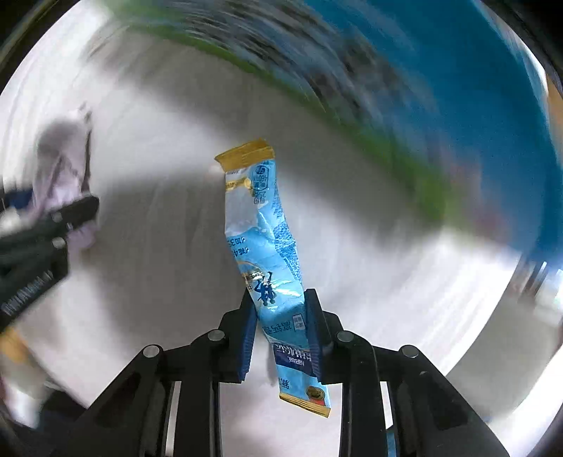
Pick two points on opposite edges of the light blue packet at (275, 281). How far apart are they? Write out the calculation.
Physical span ~ 2.3 cm
Edge pixels: (247, 289), (300, 276)
Apparent span = sqrt((300 - 247)**2 + (289 - 276)**2) = 55 px
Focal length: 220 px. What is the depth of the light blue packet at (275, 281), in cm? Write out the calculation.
Distance from the camera = focal length * physical span / apparent span = 220 * 2.3 / 55 = 9.2 cm
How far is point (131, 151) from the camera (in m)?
0.100
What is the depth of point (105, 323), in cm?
10.1
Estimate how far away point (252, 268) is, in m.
0.088
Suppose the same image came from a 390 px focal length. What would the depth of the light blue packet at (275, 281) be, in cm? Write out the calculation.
Distance from the camera = focal length * physical span / apparent span = 390 * 2.3 / 55 = 16.3 cm
